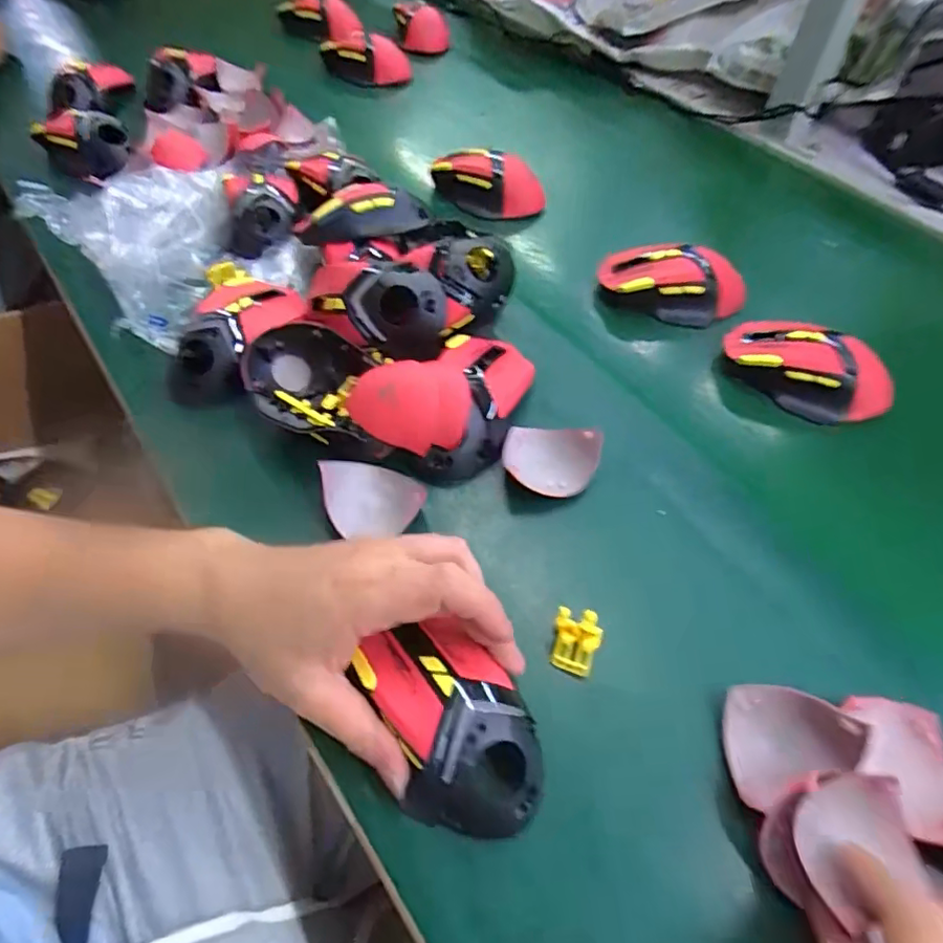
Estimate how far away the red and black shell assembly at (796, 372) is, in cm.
44.0
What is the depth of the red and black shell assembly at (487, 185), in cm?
57.2
